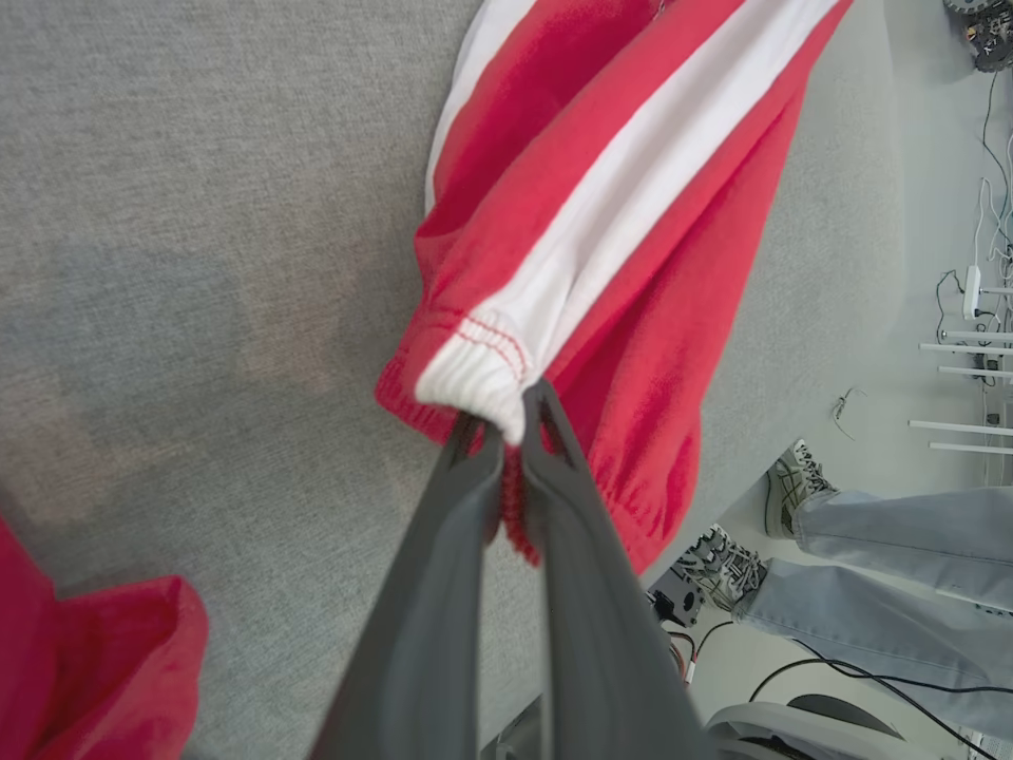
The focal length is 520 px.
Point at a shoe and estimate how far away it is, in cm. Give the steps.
Pixel: (798, 481)
Endpoints: (765, 520), (817, 463)
Span in the image = sqrt((817 - 765)^2 + (520 - 463)^2) = 77 px
Real span ≈ 13.8 cm
Depth = focal length * real span / span in the image = 520 * 13.8 / 77 = 93.2 cm
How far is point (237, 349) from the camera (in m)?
0.15
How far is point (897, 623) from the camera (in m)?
0.63
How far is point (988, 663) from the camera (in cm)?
54.9
